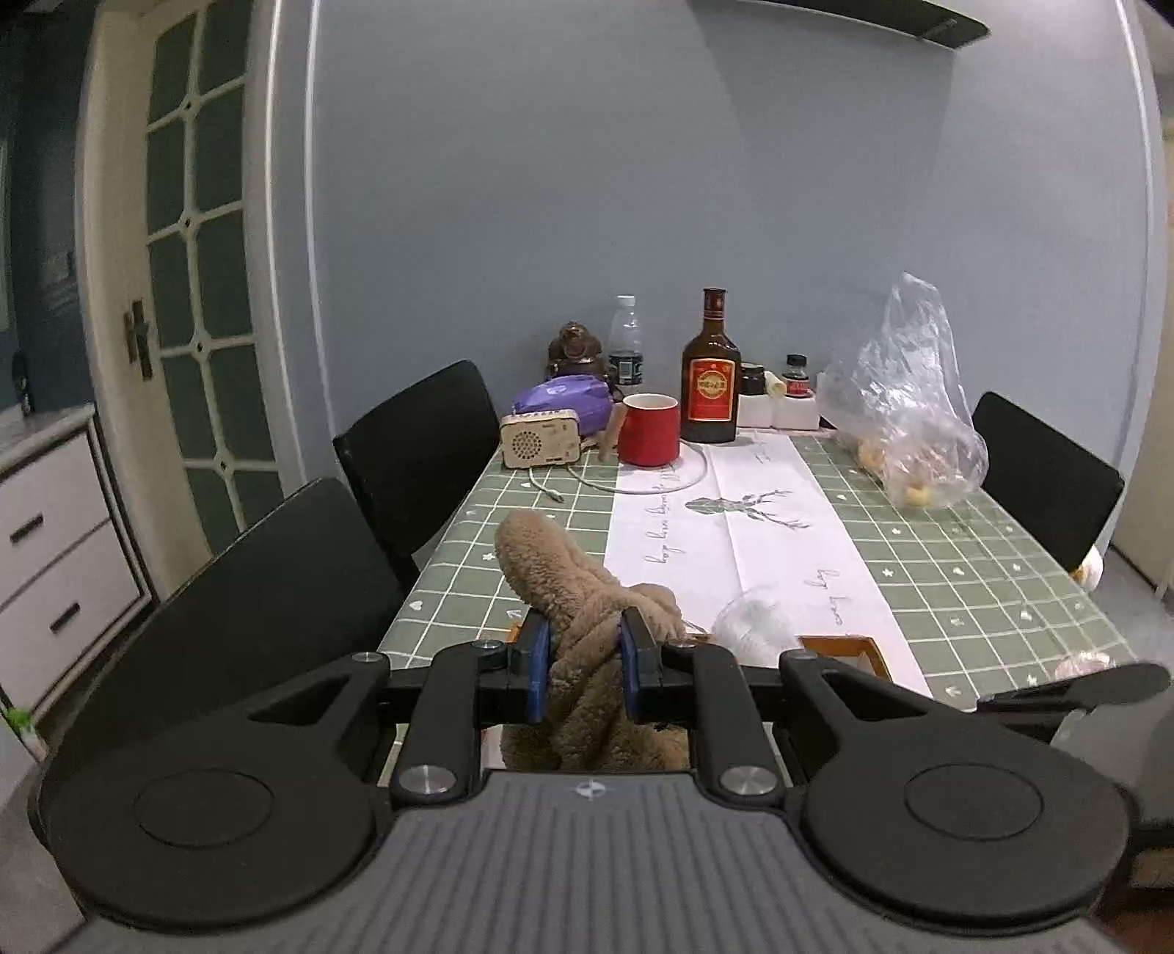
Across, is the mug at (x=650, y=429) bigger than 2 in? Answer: yes
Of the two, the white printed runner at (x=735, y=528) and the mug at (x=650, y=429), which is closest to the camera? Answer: the white printed runner
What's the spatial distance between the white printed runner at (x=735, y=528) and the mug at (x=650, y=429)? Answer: roughly 0.205 m
